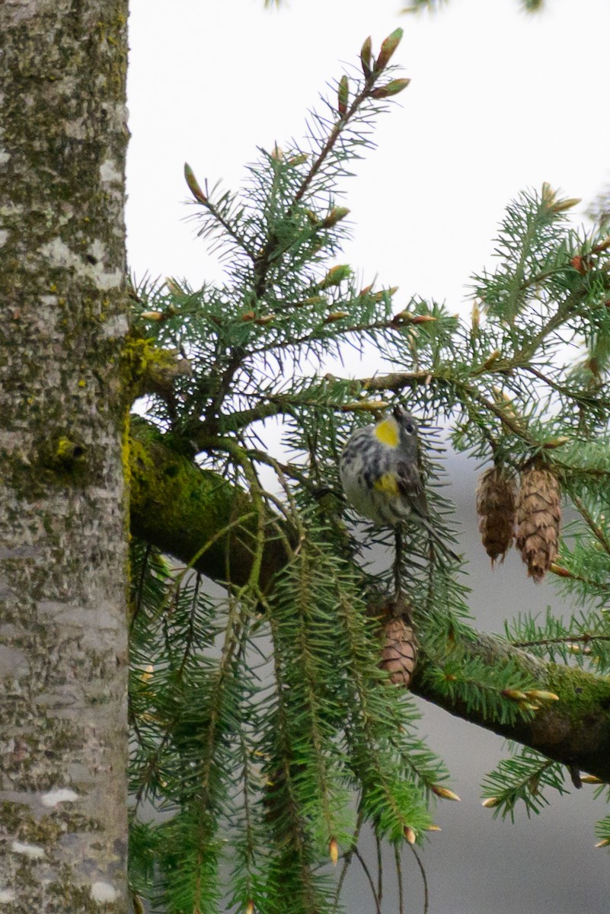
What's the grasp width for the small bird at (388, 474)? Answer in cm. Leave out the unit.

5

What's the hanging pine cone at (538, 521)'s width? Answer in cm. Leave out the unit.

3

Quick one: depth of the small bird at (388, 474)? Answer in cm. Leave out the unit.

88

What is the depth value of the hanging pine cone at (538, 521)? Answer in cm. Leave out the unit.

88

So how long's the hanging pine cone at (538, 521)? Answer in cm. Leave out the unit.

7

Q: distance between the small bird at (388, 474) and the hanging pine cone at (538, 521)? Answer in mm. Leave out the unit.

98

